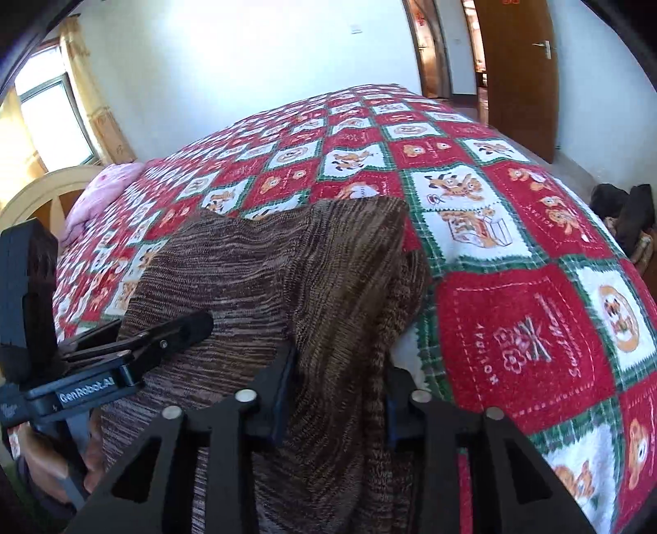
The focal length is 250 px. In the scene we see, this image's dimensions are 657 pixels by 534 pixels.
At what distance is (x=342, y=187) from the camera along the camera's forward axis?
0.793ft

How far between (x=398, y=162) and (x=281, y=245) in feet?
0.627

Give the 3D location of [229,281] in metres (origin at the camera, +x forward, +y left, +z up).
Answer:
(0.151, 0.064, 0.000)

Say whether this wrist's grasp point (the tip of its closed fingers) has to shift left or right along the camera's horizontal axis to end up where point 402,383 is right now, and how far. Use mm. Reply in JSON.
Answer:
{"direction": "right", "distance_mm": 25}

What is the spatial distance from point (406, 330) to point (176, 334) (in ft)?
0.428

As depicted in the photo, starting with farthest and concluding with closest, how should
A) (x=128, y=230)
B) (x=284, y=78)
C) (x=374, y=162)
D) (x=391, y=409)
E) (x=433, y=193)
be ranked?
(x=284, y=78) > (x=128, y=230) > (x=374, y=162) > (x=433, y=193) > (x=391, y=409)

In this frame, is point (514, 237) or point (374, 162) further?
point (374, 162)

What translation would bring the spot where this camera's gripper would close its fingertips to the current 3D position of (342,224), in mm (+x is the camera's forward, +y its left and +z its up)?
(6, -5, 68)

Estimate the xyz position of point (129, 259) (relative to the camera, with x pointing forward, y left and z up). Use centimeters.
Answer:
(29.8, 31.4, 3.5)

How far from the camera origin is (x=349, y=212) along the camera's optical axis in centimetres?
13.9

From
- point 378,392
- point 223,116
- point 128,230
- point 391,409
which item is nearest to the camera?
point 391,409

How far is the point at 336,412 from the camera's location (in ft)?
0.309

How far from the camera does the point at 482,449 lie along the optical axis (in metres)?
0.051

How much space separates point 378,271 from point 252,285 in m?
0.073

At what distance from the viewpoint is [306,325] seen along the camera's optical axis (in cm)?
10.9

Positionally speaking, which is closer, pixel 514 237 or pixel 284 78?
pixel 514 237

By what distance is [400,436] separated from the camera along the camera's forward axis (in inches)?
2.41

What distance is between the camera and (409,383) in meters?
0.085

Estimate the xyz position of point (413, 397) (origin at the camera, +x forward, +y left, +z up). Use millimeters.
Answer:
(73, -27, -38)

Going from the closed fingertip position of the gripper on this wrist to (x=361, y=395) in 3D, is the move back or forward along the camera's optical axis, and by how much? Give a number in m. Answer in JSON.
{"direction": "back", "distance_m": 0.029}

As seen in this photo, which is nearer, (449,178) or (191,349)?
(191,349)

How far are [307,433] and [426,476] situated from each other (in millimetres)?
62

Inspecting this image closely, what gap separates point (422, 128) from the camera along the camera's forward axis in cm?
32.2

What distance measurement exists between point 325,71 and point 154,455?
88.37 inches

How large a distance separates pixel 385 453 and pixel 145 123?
9.379ft

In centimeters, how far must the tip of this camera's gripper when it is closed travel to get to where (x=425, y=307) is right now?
5.5

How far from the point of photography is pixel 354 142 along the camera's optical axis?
0.330 meters
